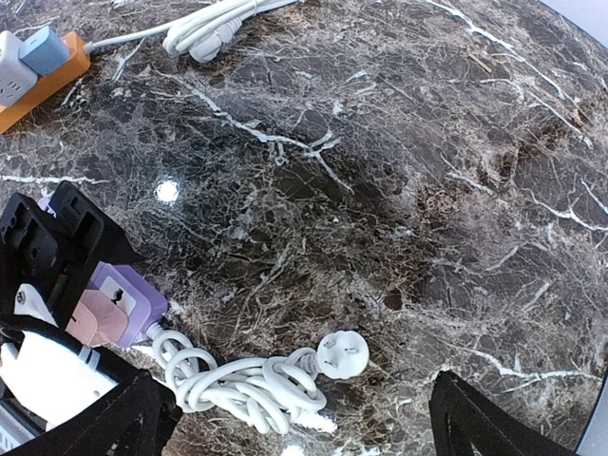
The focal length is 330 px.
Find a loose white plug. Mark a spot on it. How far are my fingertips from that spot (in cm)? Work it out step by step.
Where the fingertips would meet: at (296, 394), depth ≈ 9.4 cm
Loose white plug: at (342, 354), depth ≈ 19.9 cm
Forward = object depth - fingertip depth = 19.9 - 9.4 = 10.5 cm
Right of the fingertips ≈ 3.0 cm
Down from the fingertips ≈ 2.9 cm
Straight-line distance = √(forward² + right² + down²) = √(10.5² + 3.0² + 2.9²) = 11.3 cm
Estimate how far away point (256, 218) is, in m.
0.259
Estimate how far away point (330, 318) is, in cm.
24.6
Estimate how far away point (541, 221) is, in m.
0.252
